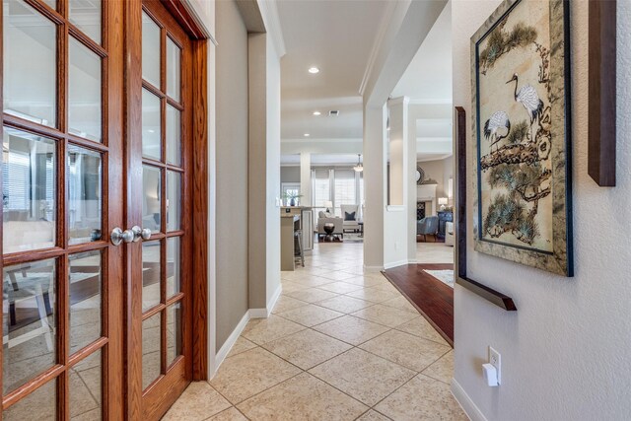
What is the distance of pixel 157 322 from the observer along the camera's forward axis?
1.41 metres

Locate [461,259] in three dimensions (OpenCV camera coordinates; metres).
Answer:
(0.68, 0.23, 1.45)

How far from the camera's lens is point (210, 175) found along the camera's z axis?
5.71ft

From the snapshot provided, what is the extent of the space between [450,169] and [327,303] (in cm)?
897

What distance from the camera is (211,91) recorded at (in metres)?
1.75

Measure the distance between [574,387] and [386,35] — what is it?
10.4 feet

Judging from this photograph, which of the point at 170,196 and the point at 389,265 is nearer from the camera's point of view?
the point at 170,196

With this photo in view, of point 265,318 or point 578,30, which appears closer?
point 578,30

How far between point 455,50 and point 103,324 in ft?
6.30

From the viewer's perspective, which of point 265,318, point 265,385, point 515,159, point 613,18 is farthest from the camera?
point 265,318

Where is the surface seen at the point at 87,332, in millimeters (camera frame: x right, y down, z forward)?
(-740, 396, 1012)

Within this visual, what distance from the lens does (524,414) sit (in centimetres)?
108

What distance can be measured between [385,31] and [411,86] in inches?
73.7

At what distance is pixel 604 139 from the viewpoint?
28.9 inches

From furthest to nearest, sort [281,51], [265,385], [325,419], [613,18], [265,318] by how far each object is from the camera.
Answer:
1. [281,51]
2. [265,318]
3. [265,385]
4. [325,419]
5. [613,18]

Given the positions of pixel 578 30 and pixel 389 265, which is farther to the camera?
pixel 389 265

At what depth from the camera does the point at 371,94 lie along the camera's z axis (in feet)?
14.0

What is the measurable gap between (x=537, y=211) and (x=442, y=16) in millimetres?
2845

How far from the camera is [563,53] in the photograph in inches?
34.3

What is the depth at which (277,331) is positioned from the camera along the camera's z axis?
244cm

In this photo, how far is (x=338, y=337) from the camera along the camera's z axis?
2.33 meters

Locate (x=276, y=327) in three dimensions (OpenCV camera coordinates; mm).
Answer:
(-314, 946, 2516)

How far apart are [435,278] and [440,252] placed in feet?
8.63
